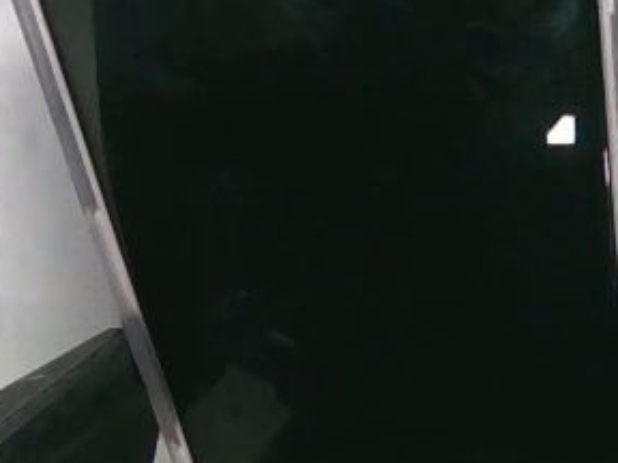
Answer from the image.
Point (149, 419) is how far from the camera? About 142 mm.
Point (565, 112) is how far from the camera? About 120 mm.
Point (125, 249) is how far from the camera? About 133 mm.
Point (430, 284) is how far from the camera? About 132 mm.
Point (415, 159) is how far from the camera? About 124 mm.
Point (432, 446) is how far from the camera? About 143 mm.
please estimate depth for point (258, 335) About 137 mm.
